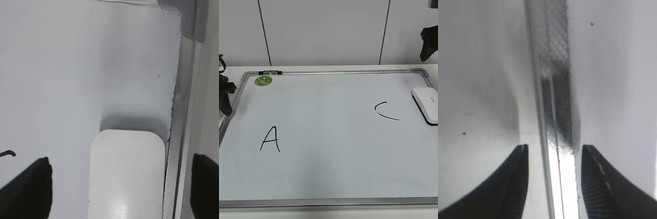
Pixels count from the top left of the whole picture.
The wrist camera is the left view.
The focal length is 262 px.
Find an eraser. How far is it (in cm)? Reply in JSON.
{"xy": [123, 195], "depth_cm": 24.6}
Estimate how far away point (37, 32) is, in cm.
24.1
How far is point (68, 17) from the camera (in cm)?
23.7
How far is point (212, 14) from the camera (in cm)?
23.1
